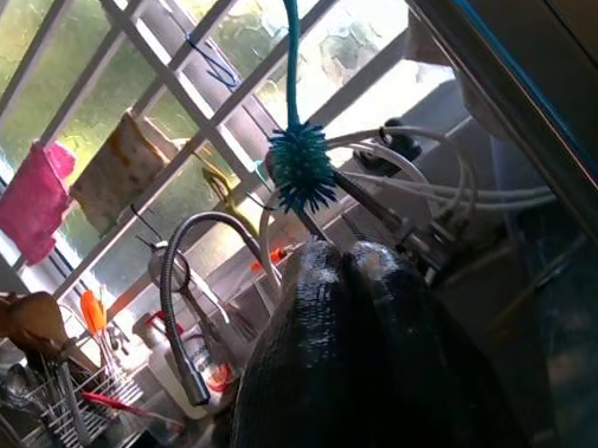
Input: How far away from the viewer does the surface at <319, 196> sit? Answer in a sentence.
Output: The surface at <319, 196> sits about 44.6 cm away.
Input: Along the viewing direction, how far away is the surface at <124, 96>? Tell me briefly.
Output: 80.1 cm or so.
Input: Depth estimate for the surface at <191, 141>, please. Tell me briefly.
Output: Roughly 72.6 cm.
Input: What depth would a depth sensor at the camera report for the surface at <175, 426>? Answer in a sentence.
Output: It's 81.5 cm away.
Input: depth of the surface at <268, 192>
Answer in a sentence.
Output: The depth is 71.6 cm.
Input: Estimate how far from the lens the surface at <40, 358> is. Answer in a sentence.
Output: The surface at <40, 358> sits about 78.0 cm away.
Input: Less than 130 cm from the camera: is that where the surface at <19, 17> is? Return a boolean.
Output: true
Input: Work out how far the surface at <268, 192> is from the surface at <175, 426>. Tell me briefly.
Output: roughly 45.3 cm
